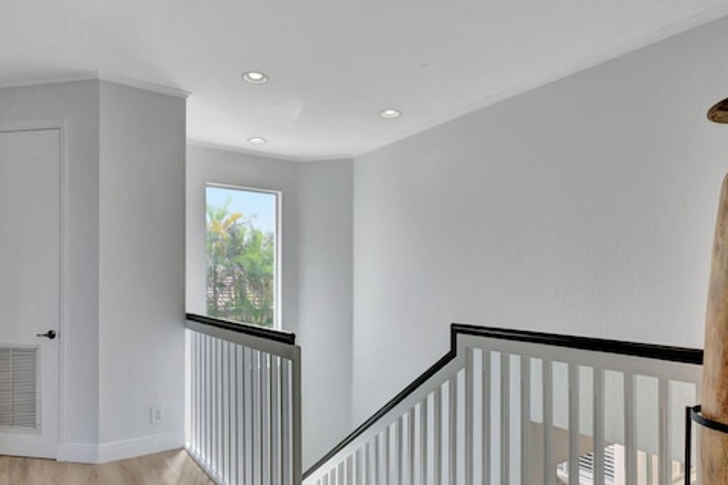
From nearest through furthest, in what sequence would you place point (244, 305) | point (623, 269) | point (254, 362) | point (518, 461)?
point (254, 362), point (623, 269), point (518, 461), point (244, 305)

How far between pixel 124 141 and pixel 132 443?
1980mm

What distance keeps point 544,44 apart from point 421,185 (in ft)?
6.14

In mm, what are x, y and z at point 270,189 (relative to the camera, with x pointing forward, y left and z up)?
(5630, 1058, 591)

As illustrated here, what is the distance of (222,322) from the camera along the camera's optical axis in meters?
2.88

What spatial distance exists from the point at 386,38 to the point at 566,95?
1.33m

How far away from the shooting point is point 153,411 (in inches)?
129

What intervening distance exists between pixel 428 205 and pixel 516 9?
2196mm

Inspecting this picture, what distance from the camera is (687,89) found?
8.87 ft

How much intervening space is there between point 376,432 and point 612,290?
64.5 inches

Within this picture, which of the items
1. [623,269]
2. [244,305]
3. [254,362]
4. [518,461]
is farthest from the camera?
[244,305]

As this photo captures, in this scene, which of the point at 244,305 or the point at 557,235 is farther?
the point at 244,305

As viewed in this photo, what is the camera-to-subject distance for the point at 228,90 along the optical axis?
3.49 metres

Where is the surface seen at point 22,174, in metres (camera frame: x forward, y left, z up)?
(3.20, 2.24, 0.44)

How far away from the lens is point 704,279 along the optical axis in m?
2.55

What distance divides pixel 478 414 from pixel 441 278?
3.75ft

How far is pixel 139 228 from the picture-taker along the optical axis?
329 centimetres

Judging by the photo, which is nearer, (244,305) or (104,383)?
(104,383)

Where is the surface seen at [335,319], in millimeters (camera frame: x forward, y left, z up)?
(5644, 334, -879)

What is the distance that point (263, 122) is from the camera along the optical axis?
4285mm

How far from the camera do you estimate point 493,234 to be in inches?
151

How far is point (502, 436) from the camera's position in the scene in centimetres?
211

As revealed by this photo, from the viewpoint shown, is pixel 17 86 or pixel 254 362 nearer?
pixel 254 362
